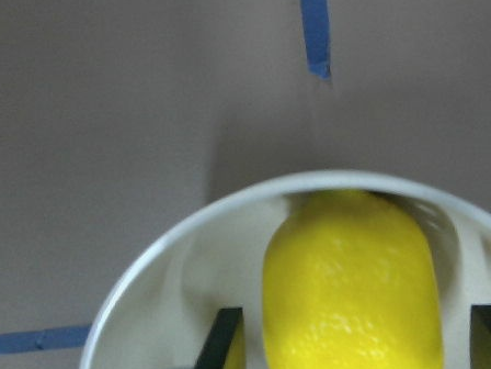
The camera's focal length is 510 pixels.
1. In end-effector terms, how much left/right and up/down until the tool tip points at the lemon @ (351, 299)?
To aim the arm at the lemon @ (351, 299), jog it 0.1 in to the left and 0.5 in up.
